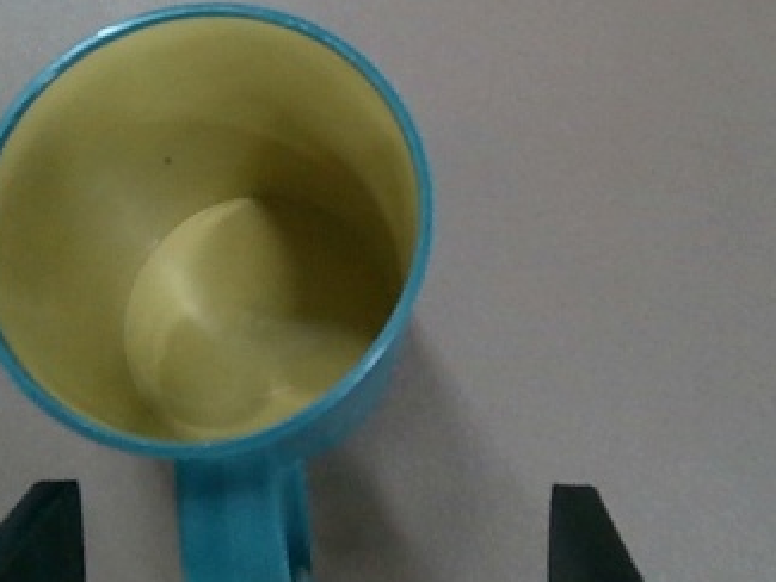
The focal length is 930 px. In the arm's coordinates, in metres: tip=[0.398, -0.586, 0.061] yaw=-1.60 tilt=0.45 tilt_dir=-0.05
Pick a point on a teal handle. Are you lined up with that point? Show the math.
Teal handle: pixel (247, 533)
Going straight down, the gripper lands at: (319, 548)
Gap right in the image ≈ -0.011 m
Gap up in the image ≈ 0.003 m
Image right, in the arm's axes = (cos(yaw), sin(yaw)) = (cos(-1.60), sin(-1.60)) = (-0.029, -1.000)
Image up, in the arm's axes = (-sin(yaw), cos(yaw)) = (1.000, -0.029)
Move = gap right × image right + gap up × image up = -0.011 × (-0.029, -1.000) + 0.003 × (1.000, -0.029) = (0.003, 0.011) m
New position = tip + move = (0.398, -0.586) + (0.003, 0.011) = (0.401, -0.575) m
Distance to move = √(0.003² + 0.011²) = 0.011 m
Lined up (within 0.02 m)? 0.011 < 0.02, so yes
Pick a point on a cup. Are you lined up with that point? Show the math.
Cup: pixel (199, 225)
Going straight down, the gripper lands at: (319, 548)
Gap right in the image ≈ -0.036 m
Gap up in the image ≈ 0.085 m
Image right, in the arm's axes = (cos(yaw), sin(yaw)) = (cos(-1.60), sin(-1.60)) = (-0.029, -1.000)
Image up, in the arm's axes = (-sin(yaw), cos(yaw)) = (1.000, -0.029)
Move = gap right × image right + gap up × image up = -0.036 × (-0.029, -1.000) + 0.085 × (1.000, -0.029) = (0.086, 0.034) m
New position = tip + move = (0.398, -0.586) + (0.086, 0.034) = (0.484, -0.552) m
Distance to move = √(0.086² + 0.034²) = 0.092 m
Lined up (within 0.02 m)? 0.092 ≥ 0.02, so no
